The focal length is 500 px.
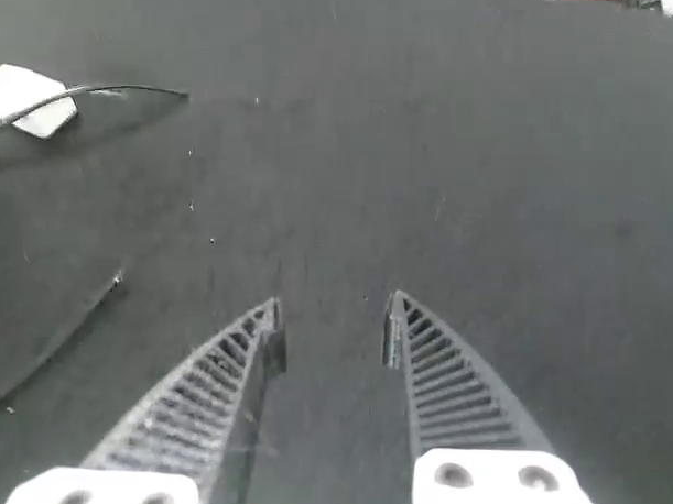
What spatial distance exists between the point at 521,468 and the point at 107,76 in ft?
1.078

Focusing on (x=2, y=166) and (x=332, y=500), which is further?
(x=2, y=166)

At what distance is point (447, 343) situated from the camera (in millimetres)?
117

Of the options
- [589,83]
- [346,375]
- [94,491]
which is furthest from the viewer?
[589,83]

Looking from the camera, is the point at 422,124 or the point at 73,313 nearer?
the point at 73,313

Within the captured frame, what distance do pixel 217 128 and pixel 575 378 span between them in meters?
0.229

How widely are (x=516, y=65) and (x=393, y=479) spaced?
26.5 cm

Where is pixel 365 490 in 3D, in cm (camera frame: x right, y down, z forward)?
(1.1, 9.3, 19.6)

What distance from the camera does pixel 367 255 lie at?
252 millimetres

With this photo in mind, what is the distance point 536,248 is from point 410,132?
0.099 m

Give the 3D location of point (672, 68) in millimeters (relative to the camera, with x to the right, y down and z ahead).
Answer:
(217, -119, 327)

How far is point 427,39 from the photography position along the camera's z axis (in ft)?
1.122

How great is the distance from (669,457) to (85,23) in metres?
0.415

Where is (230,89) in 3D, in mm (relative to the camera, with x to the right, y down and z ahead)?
(-67, -102, 313)

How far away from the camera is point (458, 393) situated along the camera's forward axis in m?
0.100

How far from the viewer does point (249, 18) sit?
352 millimetres

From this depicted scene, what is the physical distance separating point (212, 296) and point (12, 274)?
0.099 m

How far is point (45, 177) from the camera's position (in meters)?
0.273

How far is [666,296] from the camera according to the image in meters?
0.242

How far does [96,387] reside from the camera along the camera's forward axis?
0.705 ft

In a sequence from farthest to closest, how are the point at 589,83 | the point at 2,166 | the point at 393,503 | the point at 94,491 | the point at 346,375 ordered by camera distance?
1. the point at 589,83
2. the point at 2,166
3. the point at 346,375
4. the point at 393,503
5. the point at 94,491

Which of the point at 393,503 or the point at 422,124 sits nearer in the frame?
the point at 393,503

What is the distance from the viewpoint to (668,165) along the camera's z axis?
0.285 m
